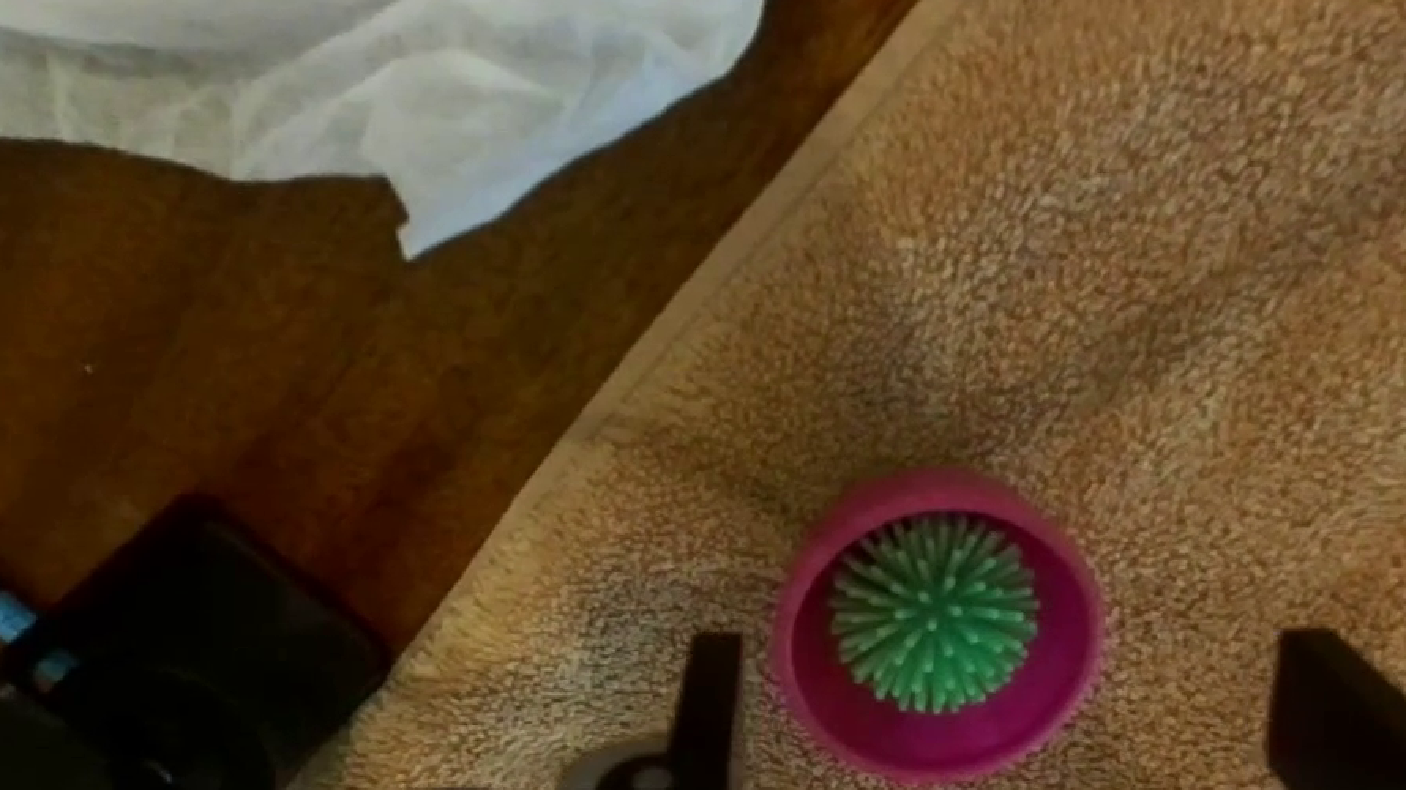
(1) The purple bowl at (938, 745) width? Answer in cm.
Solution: About 5.8 cm, judging by the image.
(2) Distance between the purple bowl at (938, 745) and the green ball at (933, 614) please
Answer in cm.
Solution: Best guess: 2.9 cm.
